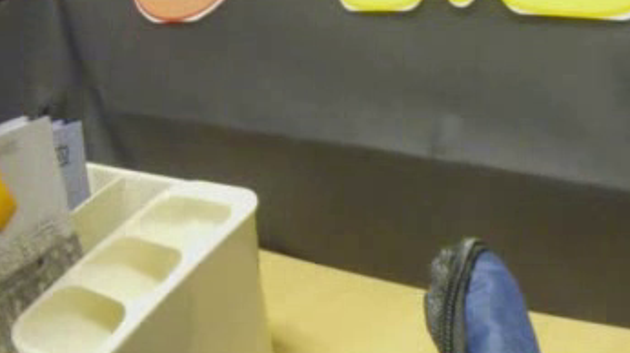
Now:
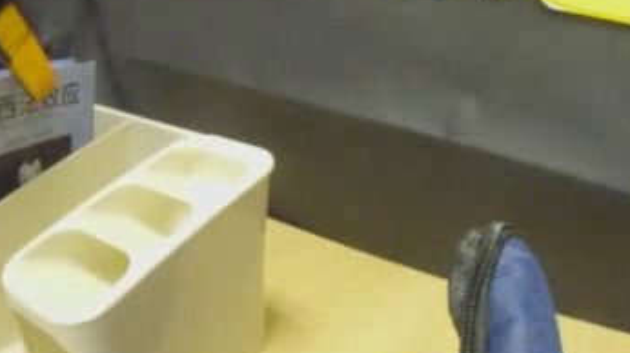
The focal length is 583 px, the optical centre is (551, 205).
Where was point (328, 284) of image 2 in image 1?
[339, 313]
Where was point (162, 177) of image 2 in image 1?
[154, 226]
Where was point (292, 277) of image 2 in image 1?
[302, 310]
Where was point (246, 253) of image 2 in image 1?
[245, 292]
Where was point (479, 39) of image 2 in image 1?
[452, 53]
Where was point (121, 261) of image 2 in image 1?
[118, 310]
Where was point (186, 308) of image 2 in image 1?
[189, 348]
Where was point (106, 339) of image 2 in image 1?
out of view
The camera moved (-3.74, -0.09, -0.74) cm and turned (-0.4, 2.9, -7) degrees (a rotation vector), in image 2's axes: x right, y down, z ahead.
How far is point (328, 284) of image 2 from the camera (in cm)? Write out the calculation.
In image 1: (339, 313)
Lens distortion: too large to triangulate
Depth by eye ≈ 63.8 cm
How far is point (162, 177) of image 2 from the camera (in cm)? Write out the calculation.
In image 1: (154, 226)
Lens distortion: too large to triangulate
Depth by eye ≈ 41.4 cm
